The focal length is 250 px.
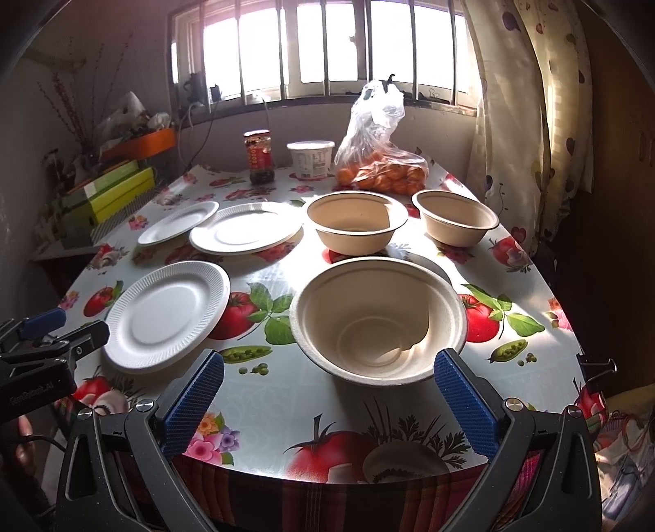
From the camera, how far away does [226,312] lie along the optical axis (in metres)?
0.25

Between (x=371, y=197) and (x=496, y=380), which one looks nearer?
(x=496, y=380)

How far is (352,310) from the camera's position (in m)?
0.23

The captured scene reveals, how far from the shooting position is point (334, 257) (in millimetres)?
319

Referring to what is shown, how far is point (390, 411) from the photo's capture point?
0.526ft

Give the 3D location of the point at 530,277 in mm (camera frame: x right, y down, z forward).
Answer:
(274, -1, 259)

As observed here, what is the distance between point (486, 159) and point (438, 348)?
1.870ft

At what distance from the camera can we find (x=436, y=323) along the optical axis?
19.5cm

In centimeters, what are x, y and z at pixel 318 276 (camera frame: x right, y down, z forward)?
(-0.7, -0.1, 21.5)

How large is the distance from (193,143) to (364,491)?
1012 mm

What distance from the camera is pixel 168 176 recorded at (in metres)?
0.75

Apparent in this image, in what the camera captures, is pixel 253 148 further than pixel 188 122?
No

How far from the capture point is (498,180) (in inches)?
19.06

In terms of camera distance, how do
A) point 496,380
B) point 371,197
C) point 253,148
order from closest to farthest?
1. point 496,380
2. point 371,197
3. point 253,148

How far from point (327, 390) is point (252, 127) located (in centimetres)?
83.2

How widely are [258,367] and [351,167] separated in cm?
46.5

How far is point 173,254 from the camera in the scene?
349 millimetres

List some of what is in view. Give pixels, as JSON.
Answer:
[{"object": "curtain", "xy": [528, 123]}]
